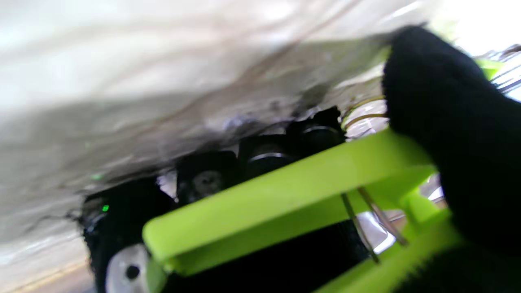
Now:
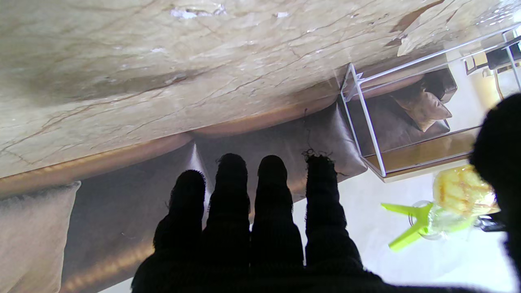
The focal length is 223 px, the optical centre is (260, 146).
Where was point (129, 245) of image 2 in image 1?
out of view
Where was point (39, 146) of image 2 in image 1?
out of view
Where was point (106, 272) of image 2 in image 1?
out of view
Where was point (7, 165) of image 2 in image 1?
out of view
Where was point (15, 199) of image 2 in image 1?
out of view
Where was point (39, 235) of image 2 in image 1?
out of view
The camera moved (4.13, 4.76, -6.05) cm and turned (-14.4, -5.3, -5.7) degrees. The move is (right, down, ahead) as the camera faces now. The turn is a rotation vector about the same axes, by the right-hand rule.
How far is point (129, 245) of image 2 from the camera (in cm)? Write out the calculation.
Same point in image 1: out of view, so can't triangulate
Estimated depth ≈ 39.7 cm
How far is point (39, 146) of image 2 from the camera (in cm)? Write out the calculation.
Same point in image 1: out of view, so can't triangulate
Estimated depth ≈ 26.5 cm
